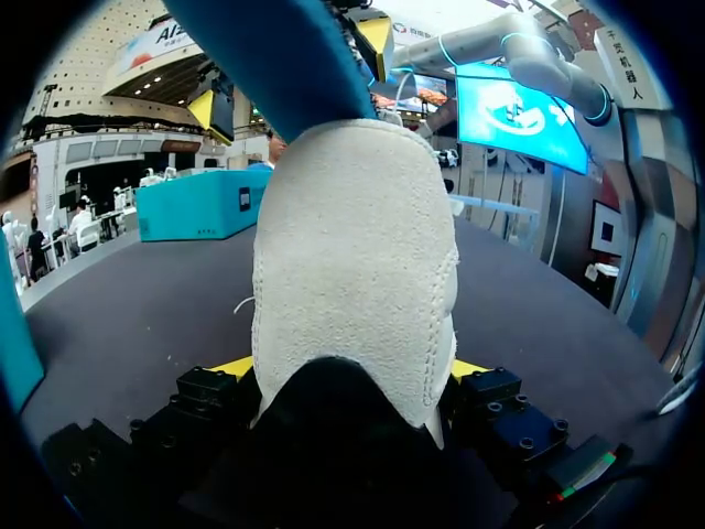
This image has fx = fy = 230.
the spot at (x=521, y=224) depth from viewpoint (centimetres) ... 232
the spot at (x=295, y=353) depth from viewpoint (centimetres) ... 6
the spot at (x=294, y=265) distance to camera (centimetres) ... 7
